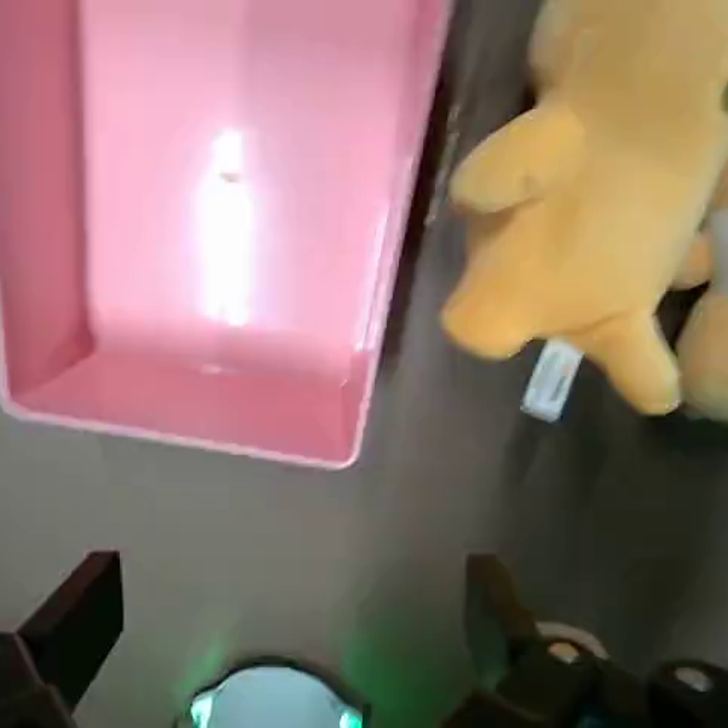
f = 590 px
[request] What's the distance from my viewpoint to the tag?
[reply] roughly 34.1cm
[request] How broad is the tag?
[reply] roughly 2.3cm
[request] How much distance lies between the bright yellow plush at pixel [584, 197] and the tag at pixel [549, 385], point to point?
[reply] roughly 10.5cm
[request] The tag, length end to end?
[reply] roughly 4.7cm
